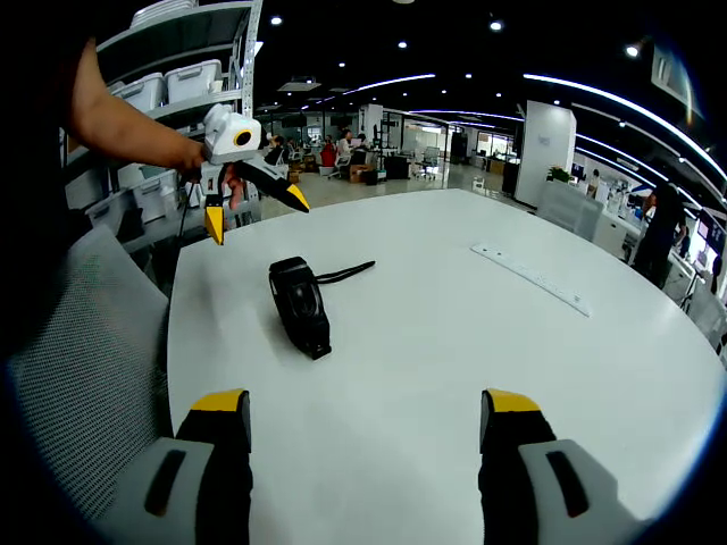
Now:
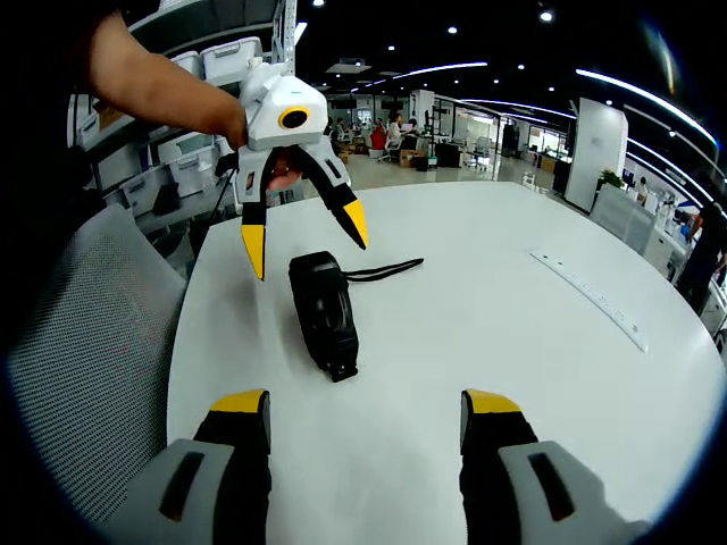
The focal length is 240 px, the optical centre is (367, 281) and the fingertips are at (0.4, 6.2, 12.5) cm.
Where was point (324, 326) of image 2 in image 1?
[302, 312]
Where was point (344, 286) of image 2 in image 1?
[315, 281]
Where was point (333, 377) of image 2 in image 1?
[312, 355]
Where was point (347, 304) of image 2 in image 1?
[318, 294]
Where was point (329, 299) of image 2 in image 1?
[305, 290]
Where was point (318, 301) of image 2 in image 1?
[297, 289]
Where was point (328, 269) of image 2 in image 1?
[301, 269]
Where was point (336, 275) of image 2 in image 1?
[307, 272]
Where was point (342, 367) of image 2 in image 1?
[318, 345]
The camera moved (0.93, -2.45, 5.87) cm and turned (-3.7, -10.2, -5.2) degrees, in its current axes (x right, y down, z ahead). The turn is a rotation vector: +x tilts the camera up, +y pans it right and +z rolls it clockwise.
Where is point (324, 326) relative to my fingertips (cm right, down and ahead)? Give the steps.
In image 1: (302, 312)
Lens distortion: small
Corrected for the turn = (302, 312) rotated by (3.7, 10.2, 5.2) degrees = (345, 292)
Shift in y = 292 - 326 = -34 px
Pixels from centre = 292 - 281 = 11 px
Depth = (focal length * move down - pixels from centre * move ahead) / shift = (240 * (-2.45) - 11 * 5.87) / (-34) = (-588 - 64.57) / (-34) = -652.57 / (-34) = 19.2 cm
Right of the camera = (x - centre x) * depth / focal length = (324 - 367) * 19.2 / 240 = -3.4 cm
Down from the camera = (y - centre y) * depth / focal length = (326 - 281) * 19.2 / 240 = 3.6 cm
From the fingertips = (right, down, depth) - fingertips = (-3.4, 3.6, 19.2) - (0.4, 6.2, 12.5) = (-3.8, -2.6, 6.7) cm
Between the fingers? no
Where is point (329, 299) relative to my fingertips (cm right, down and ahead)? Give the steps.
In image 1: (305, 290)
Lens distortion: small
Corrected for the turn = (305, 290) rotated by (3.7, 10.2, 5.2) degrees = (349, 271)
Shift in y = 271 - 299 = -28 px
Pixels from centre = 271 - 281 = -10 px
Depth = (focal length * move down - pixels from centre * move ahead) / shift = (240 * (-2.45) - (-10) * 5.87) / (-28) = (-588 - (-58.7)) / (-28) = -529.3 / (-28) = 18.9 cm
Right of the camera = (x - centre x) * depth / focal length = (329 - 367) * 18.9 / 240 = -3.0 cm
Down from the camera = (y - centre y) * depth / focal length = (299 - 281) * 18.9 / 240 = 1.4 cm
From the fingertips = (right, down, depth) - fingertips = (-3.0, 1.4, 18.9) - (0.4, 6.2, 12.5) = (-3.4, -4.8, 6.4) cm
Between the fingers? no
